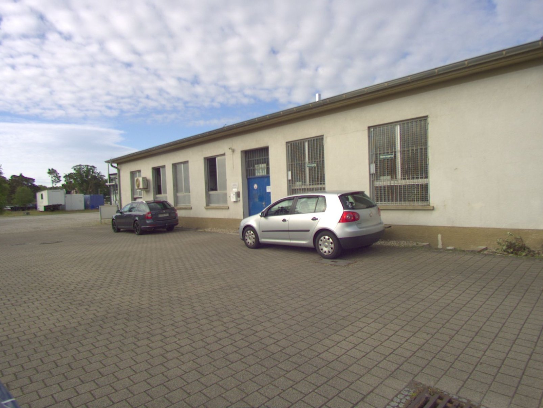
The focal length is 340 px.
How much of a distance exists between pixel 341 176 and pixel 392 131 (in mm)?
1899

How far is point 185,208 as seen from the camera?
16708 mm

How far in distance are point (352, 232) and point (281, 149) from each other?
5647 mm

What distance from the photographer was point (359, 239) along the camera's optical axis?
737 centimetres

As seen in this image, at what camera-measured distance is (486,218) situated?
8.05m

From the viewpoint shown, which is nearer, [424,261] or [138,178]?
[424,261]

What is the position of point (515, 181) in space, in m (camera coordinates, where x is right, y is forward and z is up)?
(5.22, 7.66, 0.46)

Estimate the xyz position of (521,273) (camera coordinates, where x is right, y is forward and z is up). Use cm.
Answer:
(390, 559, -105)

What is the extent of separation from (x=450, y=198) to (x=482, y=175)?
0.82 m

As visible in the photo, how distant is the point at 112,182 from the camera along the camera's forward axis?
68305 millimetres

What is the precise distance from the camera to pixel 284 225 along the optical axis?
8535 mm

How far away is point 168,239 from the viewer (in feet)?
41.2

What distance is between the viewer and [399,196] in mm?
9349

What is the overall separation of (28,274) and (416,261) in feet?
26.0

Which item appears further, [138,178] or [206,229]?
[138,178]

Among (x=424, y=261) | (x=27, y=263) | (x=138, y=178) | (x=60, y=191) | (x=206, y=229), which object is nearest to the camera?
(x=424, y=261)

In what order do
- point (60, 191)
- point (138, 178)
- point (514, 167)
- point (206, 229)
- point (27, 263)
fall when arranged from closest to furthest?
point (514, 167), point (27, 263), point (206, 229), point (138, 178), point (60, 191)

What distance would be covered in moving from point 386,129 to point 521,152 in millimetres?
3074

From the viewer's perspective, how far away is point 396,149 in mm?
9392

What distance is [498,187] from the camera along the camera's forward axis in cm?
788

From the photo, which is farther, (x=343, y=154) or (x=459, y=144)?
(x=343, y=154)

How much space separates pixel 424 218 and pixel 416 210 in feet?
0.90

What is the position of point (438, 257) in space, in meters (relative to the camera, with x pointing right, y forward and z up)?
(3.36, 7.11, -1.06)
